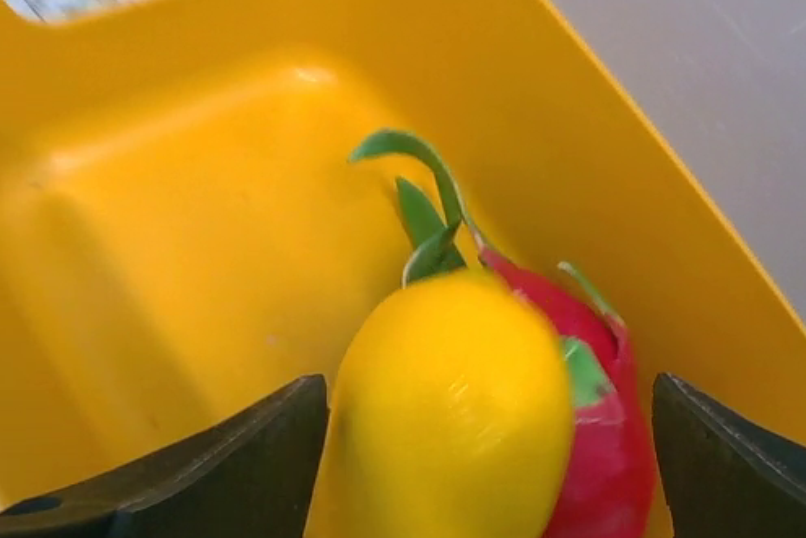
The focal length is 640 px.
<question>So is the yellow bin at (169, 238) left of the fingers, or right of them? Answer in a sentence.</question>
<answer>Compared with the jaws, the yellow bin at (169, 238) is off to the left.</answer>
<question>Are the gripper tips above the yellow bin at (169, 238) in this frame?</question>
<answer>No.</answer>
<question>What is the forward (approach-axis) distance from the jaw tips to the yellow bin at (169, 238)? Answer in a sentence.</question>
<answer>The forward offset of the yellow bin at (169, 238) from the gripper's fingertips along the gripper's axis is 4.7 inches.</answer>
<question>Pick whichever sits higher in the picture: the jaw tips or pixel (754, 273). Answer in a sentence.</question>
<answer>Pixel (754, 273) is higher in the picture.</answer>
